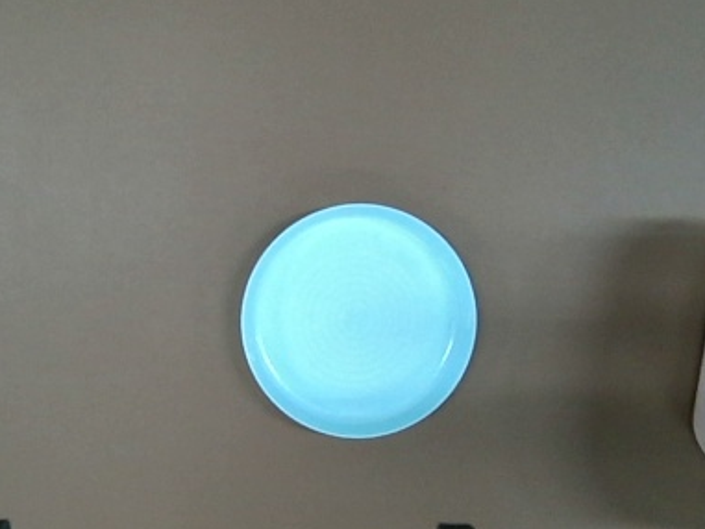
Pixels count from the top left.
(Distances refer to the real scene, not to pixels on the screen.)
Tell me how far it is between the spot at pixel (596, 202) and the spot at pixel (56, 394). As the crow flies, the spot at pixel (596, 202) to the spot at pixel (56, 394) is 18.4 inches.
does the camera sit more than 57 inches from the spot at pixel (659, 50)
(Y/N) N
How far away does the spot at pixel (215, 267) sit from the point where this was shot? In camera coordinates, the spot at pixel (215, 267) has a depth of 22.6 inches.
